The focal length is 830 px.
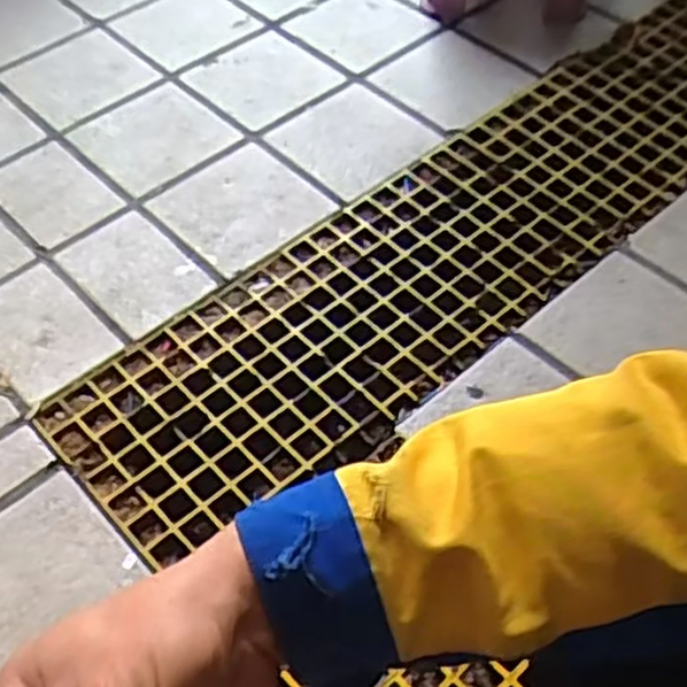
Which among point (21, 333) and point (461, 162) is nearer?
point (21, 333)

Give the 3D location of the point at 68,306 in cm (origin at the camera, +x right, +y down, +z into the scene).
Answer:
(-35.5, -4.7, 107.6)

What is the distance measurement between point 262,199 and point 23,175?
1.216ft

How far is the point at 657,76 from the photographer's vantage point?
1.358 metres

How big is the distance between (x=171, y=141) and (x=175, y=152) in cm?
2.9

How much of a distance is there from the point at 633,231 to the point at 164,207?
25.76 inches

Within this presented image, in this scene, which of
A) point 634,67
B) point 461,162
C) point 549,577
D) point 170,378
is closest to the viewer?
point 549,577

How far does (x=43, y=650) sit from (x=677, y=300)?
93.4cm

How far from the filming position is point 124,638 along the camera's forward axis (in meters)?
0.296

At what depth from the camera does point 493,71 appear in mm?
1349

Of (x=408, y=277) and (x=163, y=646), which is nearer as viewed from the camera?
(x=163, y=646)

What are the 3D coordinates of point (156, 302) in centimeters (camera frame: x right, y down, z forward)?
(-24.1, -5.2, 107.9)

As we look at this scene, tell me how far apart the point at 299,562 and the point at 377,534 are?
3.3 centimetres

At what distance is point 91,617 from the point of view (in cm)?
30.9

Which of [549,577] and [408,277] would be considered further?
[408,277]

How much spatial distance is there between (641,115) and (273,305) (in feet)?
2.200

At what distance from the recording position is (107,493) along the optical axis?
0.906 meters

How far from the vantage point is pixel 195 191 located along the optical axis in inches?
48.13

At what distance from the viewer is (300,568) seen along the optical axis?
320 millimetres

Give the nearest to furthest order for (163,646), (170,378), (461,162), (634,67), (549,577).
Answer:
(163,646) < (549,577) < (170,378) < (461,162) < (634,67)

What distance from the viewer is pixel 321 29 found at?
1461mm

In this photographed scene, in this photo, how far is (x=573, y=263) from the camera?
1.114m

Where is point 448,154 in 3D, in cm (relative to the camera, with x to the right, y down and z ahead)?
(15.5, -27.7, 124.3)
